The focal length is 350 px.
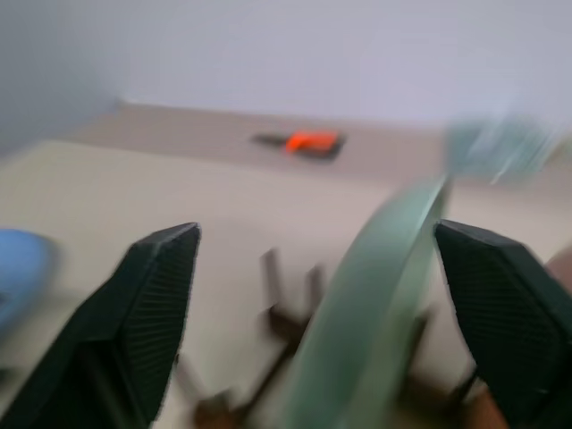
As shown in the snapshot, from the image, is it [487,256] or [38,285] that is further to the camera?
[38,285]

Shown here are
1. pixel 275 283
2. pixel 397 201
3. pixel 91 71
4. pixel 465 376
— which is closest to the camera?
pixel 397 201

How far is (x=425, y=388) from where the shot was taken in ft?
0.809

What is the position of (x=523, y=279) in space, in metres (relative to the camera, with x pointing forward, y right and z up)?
(0.066, 0.045, -0.012)

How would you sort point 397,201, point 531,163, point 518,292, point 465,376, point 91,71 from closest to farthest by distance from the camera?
point 518,292
point 397,201
point 465,376
point 531,163
point 91,71

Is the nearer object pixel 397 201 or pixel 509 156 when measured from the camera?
pixel 397 201

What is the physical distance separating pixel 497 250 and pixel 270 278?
29.5 cm

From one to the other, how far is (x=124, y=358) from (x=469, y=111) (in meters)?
0.623

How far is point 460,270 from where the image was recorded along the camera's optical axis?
87 millimetres

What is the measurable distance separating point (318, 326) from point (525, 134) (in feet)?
1.737

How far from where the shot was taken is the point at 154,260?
7.1 cm

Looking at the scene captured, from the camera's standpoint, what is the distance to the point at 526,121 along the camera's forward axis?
53.5 cm

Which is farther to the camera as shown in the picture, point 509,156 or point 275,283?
point 509,156

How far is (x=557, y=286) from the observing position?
6.4cm

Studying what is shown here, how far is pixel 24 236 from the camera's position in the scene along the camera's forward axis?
0.414m

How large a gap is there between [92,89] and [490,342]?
3.076 feet

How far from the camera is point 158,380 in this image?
0.235ft

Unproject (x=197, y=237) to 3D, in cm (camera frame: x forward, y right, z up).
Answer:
(10.0, -2.4, -0.6)

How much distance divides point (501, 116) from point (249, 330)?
505 mm

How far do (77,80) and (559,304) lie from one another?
97.1cm

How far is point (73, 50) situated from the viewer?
0.773 metres

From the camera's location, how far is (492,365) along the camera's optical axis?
0.074 metres

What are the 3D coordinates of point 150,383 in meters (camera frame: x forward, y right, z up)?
(0.068, -0.025, -0.033)
